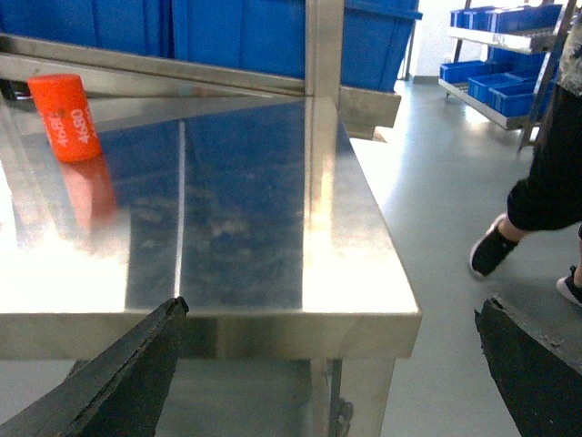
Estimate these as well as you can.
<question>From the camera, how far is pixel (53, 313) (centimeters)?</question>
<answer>21 cm</answer>
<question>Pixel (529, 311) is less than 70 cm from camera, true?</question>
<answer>no</answer>
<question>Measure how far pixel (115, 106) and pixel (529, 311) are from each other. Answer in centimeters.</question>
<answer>162 cm</answer>
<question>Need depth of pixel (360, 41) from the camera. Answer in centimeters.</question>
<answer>72 cm</answer>
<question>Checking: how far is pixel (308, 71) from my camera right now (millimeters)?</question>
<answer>665 mm</answer>
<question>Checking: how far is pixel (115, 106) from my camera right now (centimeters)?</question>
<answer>63 cm</answer>
